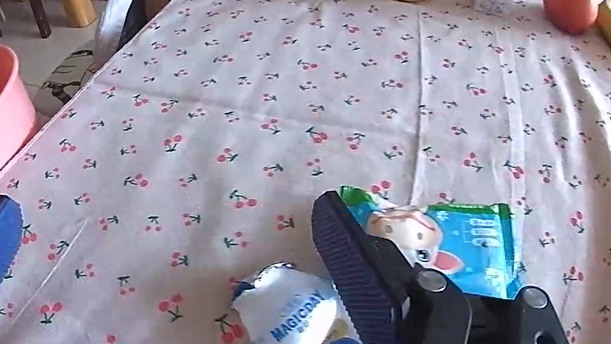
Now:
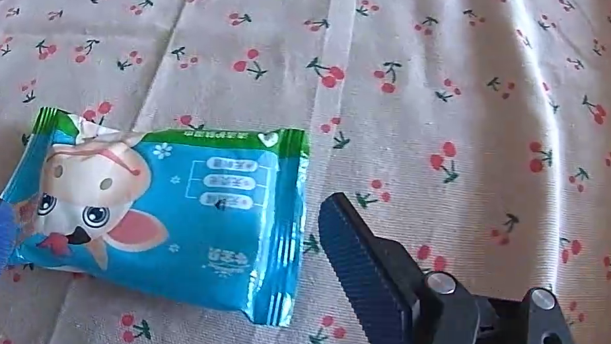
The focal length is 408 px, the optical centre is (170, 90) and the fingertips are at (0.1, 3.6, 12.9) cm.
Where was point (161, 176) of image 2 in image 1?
[447, 230]
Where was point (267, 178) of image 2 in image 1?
[500, 230]
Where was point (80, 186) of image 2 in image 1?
[407, 237]
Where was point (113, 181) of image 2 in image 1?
[423, 234]
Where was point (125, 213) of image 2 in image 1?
[436, 252]
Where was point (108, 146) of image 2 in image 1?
[410, 213]
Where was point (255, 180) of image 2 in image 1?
[496, 231]
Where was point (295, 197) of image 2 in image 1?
[512, 241]
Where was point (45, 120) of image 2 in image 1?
[348, 194]
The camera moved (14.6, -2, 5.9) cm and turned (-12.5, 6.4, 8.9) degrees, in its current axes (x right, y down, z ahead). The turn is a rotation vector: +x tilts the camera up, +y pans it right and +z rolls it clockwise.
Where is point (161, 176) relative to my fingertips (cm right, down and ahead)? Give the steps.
Same point in image 1: (447, 230)
Lens distortion: too large to triangulate
Estimated depth: about 14.3 cm
Right of the camera = (x - centre x) * depth / focal length = (161 - 170) * 14.3 / 408 = -0.3 cm
Down from the camera = (y - centre y) * depth / focal length = (176 - 90) * 14.3 / 408 = 3.0 cm
From the fingertips = (right, down, depth) - fingertips = (-0.3, 3.0, 14.3) - (0.1, 3.6, 12.9) = (-0.4, -0.6, 1.4) cm
Between the fingers? maybe
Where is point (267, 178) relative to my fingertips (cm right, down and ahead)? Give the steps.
Same point in image 1: (500, 230)
Lens distortion: too large to triangulate
Estimated depth: about 13.7 cm
Right of the camera: about 3.4 cm
Down from the camera: about 3.1 cm
From the fingertips = (right, down, depth) - fingertips = (3.4, 3.1, 13.7) - (0.1, 3.6, 12.9) = (3.3, -0.5, 0.8) cm
Between the fingers? maybe
